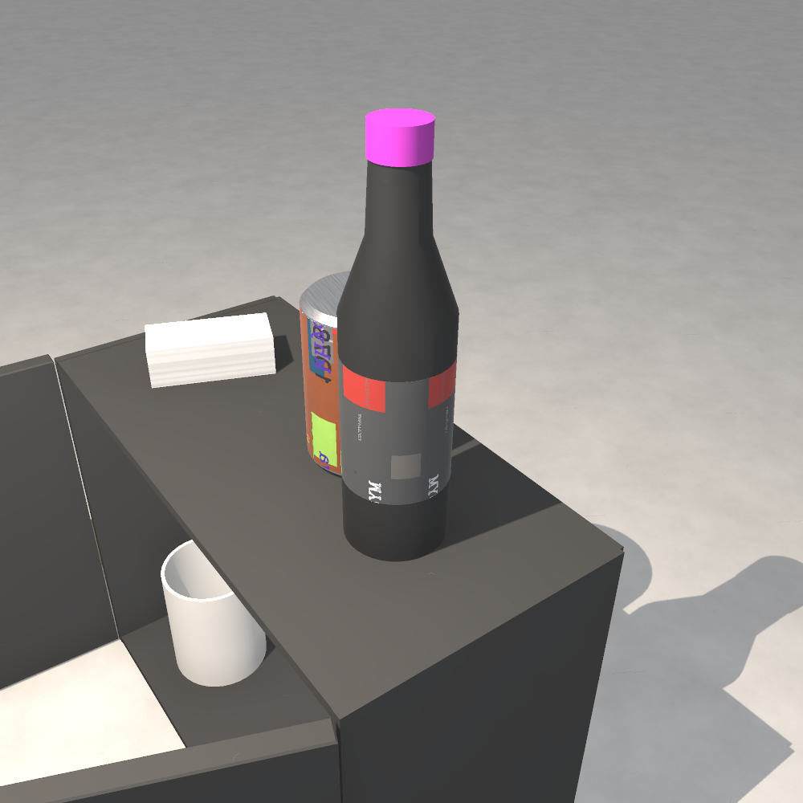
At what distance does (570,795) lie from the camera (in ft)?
1.977

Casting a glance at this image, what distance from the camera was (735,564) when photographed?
91.5 centimetres

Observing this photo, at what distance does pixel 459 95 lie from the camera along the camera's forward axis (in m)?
2.581

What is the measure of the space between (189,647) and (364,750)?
1.216 ft

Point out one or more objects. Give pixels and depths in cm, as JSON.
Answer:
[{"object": "bottle", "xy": [397, 352], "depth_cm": 40.7}, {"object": "mug", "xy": [209, 625], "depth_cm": 72.6}]

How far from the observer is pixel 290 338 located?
68.9 cm

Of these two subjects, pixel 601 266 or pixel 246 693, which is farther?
pixel 601 266

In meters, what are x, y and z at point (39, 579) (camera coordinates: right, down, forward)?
(-0.305, 0.150, 0.737)

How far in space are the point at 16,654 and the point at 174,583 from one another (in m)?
0.148

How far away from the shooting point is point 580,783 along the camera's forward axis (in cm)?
70.1

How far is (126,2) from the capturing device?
3.936 m

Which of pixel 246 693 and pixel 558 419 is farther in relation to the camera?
pixel 558 419

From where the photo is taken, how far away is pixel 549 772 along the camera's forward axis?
56.3 cm

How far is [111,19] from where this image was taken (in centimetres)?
355.7

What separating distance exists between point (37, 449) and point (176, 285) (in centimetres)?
82.4

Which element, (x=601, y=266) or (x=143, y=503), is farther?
(x=601, y=266)

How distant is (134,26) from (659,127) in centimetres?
220.2

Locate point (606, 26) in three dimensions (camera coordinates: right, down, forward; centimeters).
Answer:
(84.0, -153.7, 357.8)
